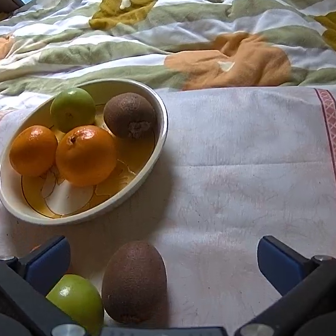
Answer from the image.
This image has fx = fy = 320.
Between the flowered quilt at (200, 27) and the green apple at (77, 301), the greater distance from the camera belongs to the flowered quilt.
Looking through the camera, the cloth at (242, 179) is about 29.2 centimeters away.
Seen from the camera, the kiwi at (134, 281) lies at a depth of 21.9 centimeters.
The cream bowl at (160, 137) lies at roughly 29.7 centimeters from the camera.
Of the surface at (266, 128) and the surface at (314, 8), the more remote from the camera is the surface at (314, 8).
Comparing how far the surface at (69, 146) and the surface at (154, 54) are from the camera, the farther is the surface at (154, 54).
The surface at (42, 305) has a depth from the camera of 6.7 centimeters.
